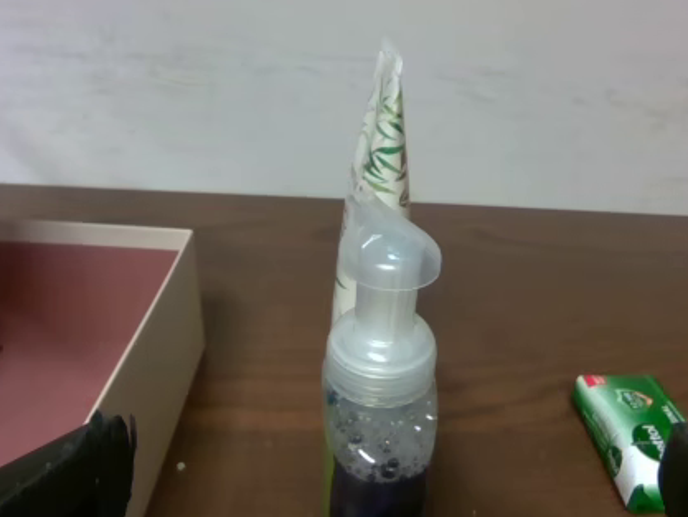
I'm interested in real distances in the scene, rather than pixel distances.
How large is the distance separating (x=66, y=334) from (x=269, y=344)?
0.442 feet

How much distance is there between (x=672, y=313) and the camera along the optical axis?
0.441 meters

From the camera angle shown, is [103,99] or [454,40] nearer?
[454,40]

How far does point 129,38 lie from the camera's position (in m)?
0.534

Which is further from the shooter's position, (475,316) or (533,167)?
(533,167)

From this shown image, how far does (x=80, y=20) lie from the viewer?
1.729ft

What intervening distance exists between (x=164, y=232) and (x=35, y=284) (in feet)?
0.314

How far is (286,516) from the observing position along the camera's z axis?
0.274m

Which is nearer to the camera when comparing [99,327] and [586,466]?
[586,466]

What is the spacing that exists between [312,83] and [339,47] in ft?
0.148

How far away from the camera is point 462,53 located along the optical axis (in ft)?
1.749

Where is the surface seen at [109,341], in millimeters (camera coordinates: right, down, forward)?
(-159, 57, 381)

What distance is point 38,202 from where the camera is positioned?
1.907 ft

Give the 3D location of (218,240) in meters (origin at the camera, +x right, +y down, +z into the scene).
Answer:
(-0.117, -0.017, 0.523)

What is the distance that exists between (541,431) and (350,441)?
0.186 meters

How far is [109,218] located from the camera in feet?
1.821

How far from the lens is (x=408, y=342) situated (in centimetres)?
18.5

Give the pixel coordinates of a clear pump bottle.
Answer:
(380, 418)
